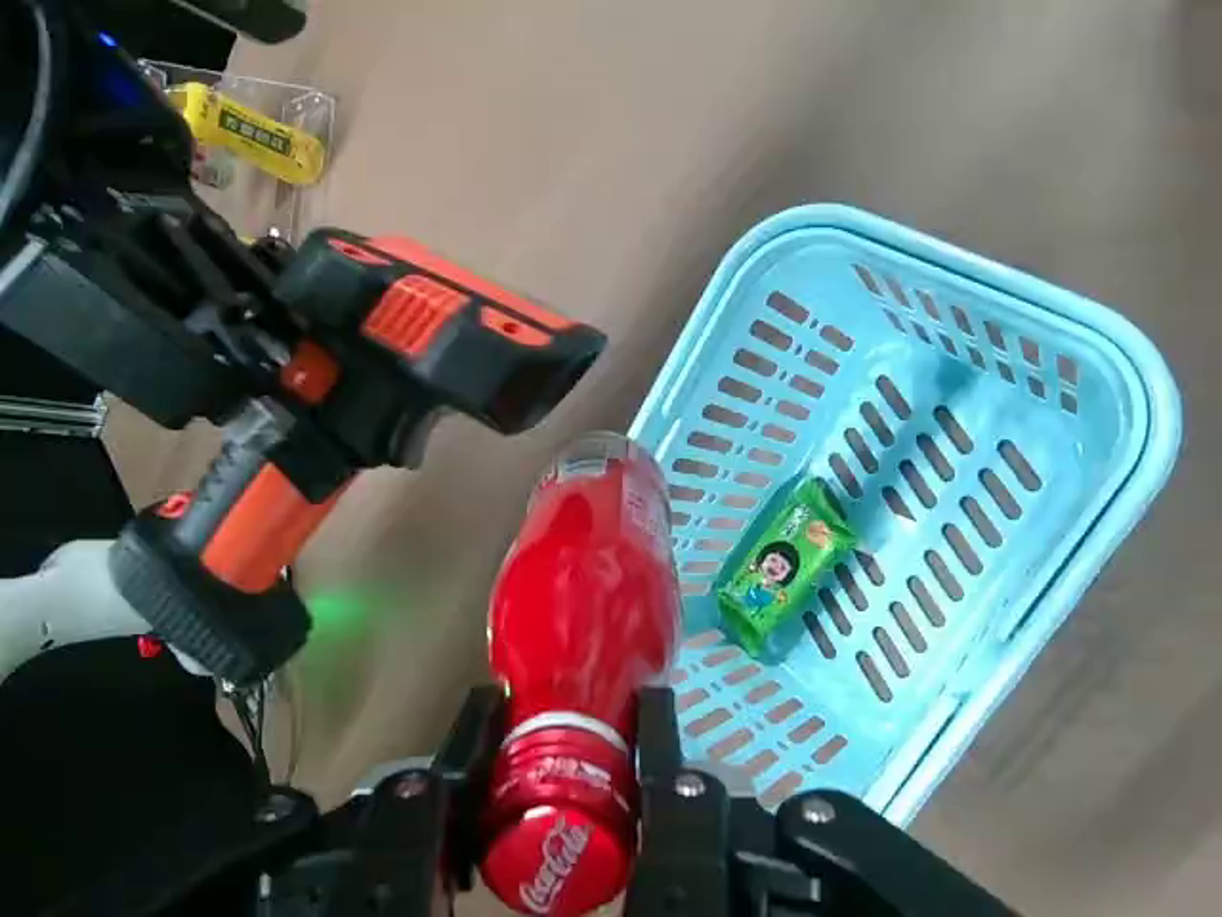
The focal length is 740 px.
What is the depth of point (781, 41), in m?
0.603
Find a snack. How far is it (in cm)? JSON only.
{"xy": [783, 570], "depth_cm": 52.9}
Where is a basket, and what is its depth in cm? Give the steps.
Location: (1072, 365)
Edges: (647, 393), (1059, 624)
Size in pixels = √((1059 − 647)² + (624 − 393)²) = 472 px
Physical size ≈ 23.2 cm
Depth = focal length × physical size / size in pixels = 740 × 23.2 / 472 = 36.4 cm
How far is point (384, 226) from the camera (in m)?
0.893
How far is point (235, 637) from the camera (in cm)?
30.6
